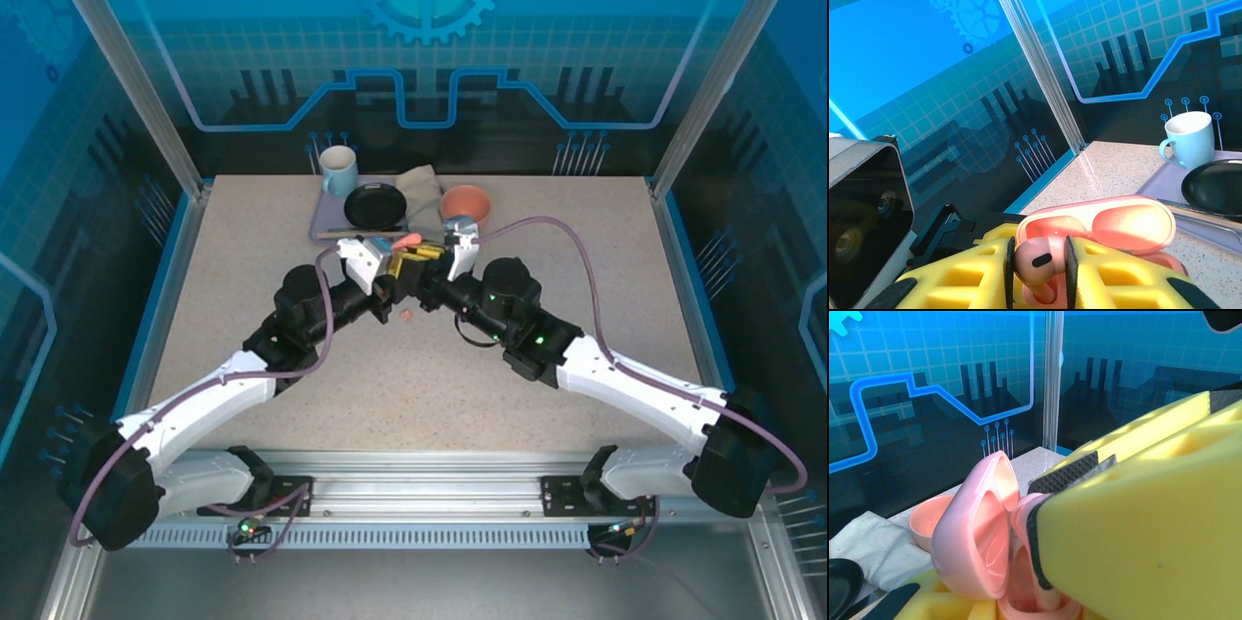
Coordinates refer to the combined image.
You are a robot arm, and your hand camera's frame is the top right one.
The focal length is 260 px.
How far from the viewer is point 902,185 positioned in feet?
0.33

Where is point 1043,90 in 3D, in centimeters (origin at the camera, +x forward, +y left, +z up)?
(81.3, -2.3, 20.2)

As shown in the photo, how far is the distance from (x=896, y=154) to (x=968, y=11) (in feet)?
2.27

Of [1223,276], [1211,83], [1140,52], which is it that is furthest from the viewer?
[1140,52]

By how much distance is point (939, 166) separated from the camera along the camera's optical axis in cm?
65.0

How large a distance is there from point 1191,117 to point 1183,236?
25.0 cm

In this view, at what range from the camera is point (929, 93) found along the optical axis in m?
0.62

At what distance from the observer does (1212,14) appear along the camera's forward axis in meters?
0.43

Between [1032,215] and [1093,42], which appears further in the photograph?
[1093,42]

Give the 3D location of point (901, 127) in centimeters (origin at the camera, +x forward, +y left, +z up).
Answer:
(59.2, 31.0, 6.2)

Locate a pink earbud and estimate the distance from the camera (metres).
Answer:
(1037, 258), 0.082 metres

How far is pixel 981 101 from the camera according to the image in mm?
701

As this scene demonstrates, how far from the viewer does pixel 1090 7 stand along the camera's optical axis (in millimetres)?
579

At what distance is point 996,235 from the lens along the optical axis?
11.9cm

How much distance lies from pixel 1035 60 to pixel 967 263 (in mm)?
762

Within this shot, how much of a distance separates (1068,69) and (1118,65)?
0.557 feet

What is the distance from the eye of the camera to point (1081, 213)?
3.87 inches

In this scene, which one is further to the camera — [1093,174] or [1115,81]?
[1093,174]
